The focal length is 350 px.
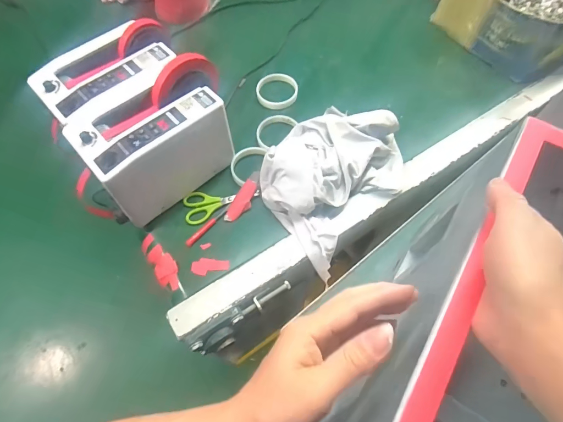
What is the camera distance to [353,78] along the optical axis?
0.735 meters

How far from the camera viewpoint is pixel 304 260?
0.549 meters

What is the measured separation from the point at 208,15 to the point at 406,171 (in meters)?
0.597

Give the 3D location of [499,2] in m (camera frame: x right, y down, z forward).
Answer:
(0.422, -0.405, 0.681)

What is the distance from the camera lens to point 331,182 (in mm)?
563

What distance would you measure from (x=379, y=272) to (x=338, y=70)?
45.2cm

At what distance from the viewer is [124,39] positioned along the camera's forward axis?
0.567 m

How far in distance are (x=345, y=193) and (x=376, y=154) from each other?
104 mm

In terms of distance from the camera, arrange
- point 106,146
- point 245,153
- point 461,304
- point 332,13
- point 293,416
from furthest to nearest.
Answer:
point 332,13 → point 245,153 → point 106,146 → point 461,304 → point 293,416

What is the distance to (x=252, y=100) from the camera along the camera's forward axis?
0.700m

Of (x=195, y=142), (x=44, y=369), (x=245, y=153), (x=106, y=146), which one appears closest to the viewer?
(x=106, y=146)

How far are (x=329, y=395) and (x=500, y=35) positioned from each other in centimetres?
79.4

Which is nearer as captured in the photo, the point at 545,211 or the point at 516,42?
the point at 545,211

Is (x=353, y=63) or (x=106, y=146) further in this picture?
(x=353, y=63)

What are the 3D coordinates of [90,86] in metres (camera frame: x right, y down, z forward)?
(-0.299, -0.195, 0.537)

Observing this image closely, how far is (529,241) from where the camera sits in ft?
0.619

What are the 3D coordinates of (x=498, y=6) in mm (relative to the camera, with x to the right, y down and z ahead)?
(422, -399, 685)

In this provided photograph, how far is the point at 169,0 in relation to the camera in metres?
0.788

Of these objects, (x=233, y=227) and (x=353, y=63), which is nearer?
(x=233, y=227)

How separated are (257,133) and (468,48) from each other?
500mm

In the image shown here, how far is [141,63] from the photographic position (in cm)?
56.4

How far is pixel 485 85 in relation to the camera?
2.437 ft

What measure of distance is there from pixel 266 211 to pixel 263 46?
51.8 centimetres
